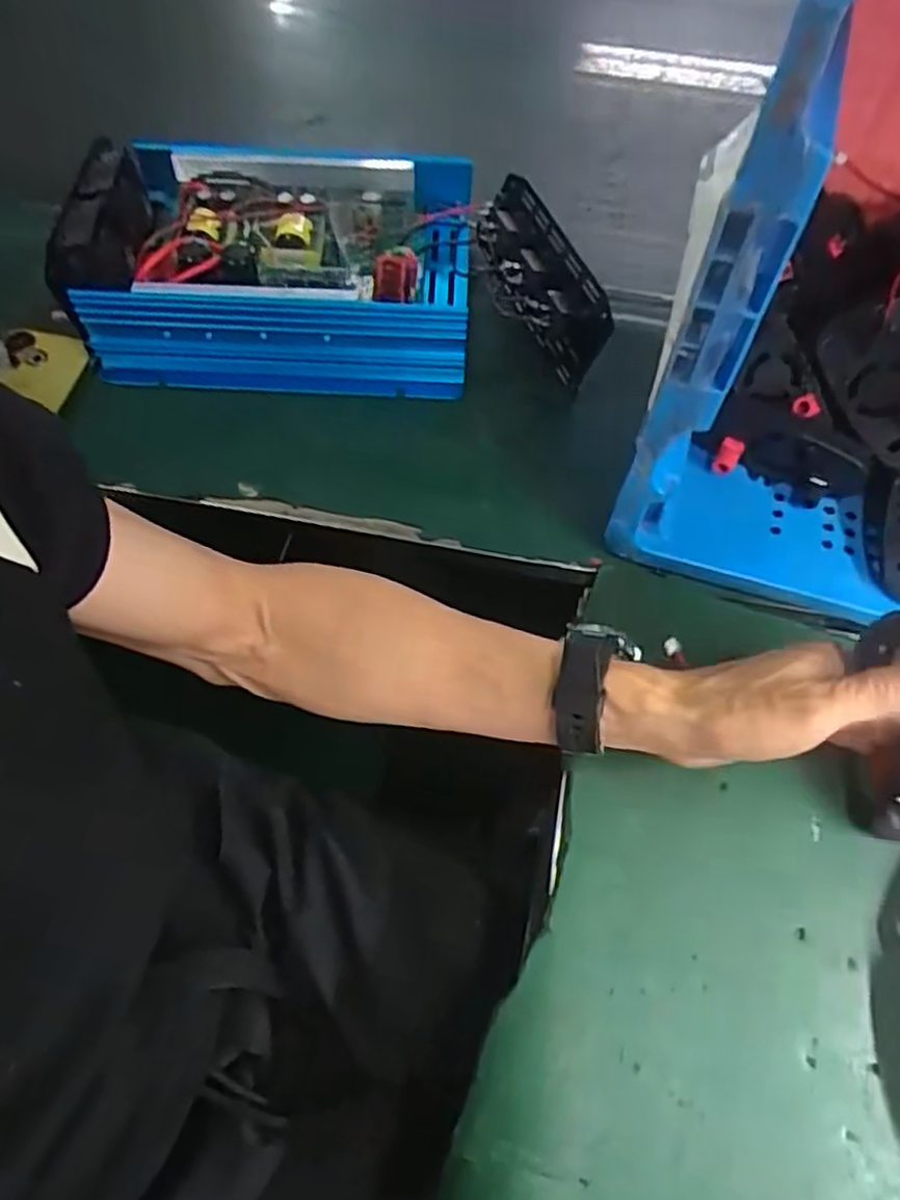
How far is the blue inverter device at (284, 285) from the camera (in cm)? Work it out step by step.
Edges: (44, 261), (468, 280)
Real size ≈ 35.3 cm
Size in the image = √((468 - 44)² + (280 - 261)²) = 424 px
Focal length ≈ 750 px
Depth = focal length · real size / size in the image = 750 · 35.3 / 424 = 62.4 cm
